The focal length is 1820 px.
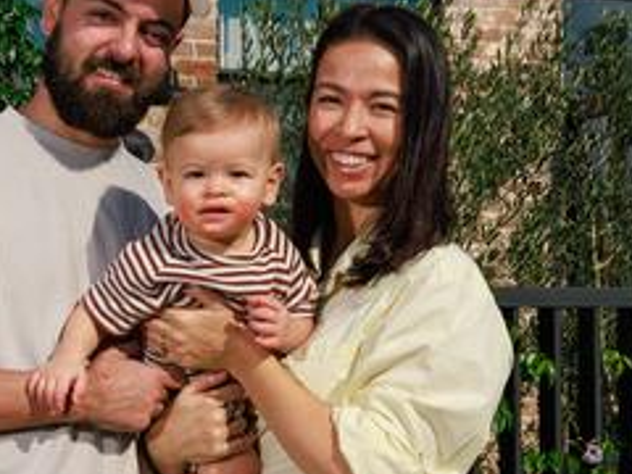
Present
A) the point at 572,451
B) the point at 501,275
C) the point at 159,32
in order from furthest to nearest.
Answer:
the point at 501,275
the point at 572,451
the point at 159,32

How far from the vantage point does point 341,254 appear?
8.68ft

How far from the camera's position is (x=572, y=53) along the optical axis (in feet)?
34.4

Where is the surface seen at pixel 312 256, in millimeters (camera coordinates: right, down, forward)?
(-6, 31, 2815)

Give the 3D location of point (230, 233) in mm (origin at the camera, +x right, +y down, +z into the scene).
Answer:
(-122, -6, 2600)

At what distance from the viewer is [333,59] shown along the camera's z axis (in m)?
2.52

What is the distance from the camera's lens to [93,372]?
263 cm

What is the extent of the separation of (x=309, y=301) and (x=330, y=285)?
41 mm

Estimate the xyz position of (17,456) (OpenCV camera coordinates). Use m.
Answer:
(-0.44, 0.33, 2.68)

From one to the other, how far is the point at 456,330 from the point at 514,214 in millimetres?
6184

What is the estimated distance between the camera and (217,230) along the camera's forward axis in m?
2.58

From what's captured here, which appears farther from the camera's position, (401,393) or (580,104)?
(580,104)

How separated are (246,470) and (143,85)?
25.2 inches

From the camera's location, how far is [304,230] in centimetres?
279

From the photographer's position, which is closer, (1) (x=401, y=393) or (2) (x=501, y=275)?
(1) (x=401, y=393)

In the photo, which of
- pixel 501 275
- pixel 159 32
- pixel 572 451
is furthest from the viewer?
pixel 501 275

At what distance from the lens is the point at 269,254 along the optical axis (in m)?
2.63

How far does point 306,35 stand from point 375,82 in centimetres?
540

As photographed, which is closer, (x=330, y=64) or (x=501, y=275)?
(x=330, y=64)

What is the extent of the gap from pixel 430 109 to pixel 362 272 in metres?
0.24

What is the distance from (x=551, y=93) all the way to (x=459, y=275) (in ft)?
22.2

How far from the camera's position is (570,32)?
38.1 feet

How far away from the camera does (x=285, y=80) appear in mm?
7904
